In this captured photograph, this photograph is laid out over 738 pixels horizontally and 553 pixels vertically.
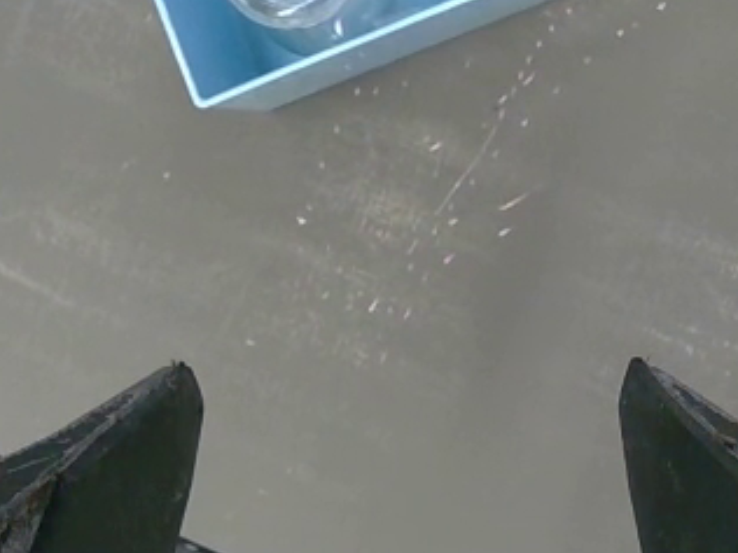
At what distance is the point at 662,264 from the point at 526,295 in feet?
0.163

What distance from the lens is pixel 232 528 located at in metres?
0.361

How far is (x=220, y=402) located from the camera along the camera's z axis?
357mm

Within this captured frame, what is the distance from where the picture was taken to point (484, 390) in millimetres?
338

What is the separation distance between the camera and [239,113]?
346 millimetres

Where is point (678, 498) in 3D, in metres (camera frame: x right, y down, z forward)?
(0.039, 0.028, 0.114)

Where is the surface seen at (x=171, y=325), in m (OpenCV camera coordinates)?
(-0.075, 0.019, 0.358)

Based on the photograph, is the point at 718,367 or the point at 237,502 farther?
the point at 237,502

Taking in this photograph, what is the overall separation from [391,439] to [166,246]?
113mm

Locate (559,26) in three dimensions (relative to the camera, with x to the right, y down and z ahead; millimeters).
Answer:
(68, -89, 322)

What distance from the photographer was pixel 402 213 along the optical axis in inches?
13.29

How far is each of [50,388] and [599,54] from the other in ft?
0.807

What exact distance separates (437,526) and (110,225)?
170mm

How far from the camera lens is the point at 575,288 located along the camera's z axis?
32.8 centimetres

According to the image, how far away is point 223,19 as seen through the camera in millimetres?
303

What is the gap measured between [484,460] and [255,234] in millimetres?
120

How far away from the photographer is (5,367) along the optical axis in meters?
0.372

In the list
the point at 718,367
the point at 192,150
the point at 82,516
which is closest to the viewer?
the point at 82,516

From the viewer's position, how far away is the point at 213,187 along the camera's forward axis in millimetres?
350

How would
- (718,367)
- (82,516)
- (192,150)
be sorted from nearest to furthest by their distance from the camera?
1. (82,516)
2. (718,367)
3. (192,150)

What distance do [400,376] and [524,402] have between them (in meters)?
0.047

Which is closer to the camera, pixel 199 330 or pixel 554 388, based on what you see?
pixel 554 388

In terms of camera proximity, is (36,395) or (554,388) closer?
(554,388)
